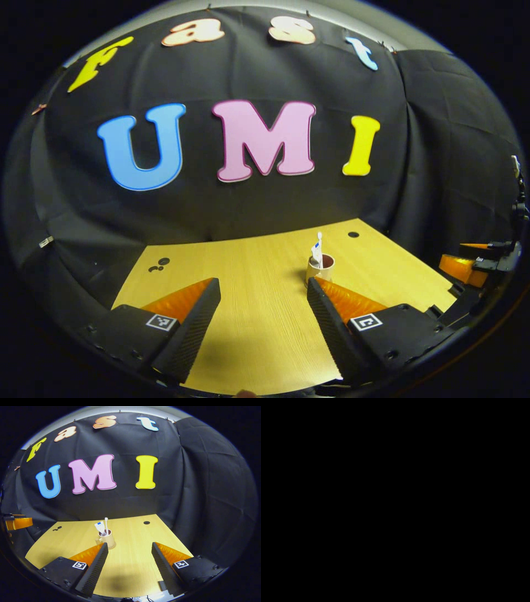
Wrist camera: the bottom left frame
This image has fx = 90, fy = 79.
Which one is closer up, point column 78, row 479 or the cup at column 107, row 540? The cup at column 107, row 540
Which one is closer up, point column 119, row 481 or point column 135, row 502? Point column 119, row 481
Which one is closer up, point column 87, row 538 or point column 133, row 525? Point column 87, row 538
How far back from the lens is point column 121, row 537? 544 mm
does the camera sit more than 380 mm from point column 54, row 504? Yes
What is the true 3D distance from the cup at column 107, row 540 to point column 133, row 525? 304 mm
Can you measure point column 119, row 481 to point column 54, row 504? 675 mm
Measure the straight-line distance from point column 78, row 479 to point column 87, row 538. 496 mm
